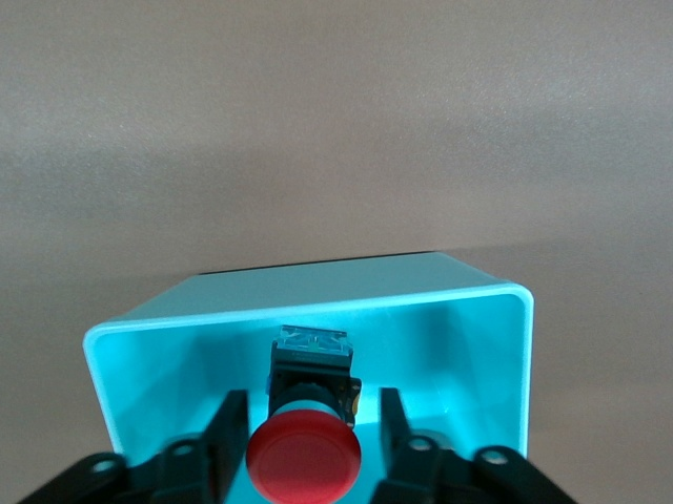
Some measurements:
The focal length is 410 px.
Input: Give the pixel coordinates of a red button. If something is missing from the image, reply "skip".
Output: (303, 457)
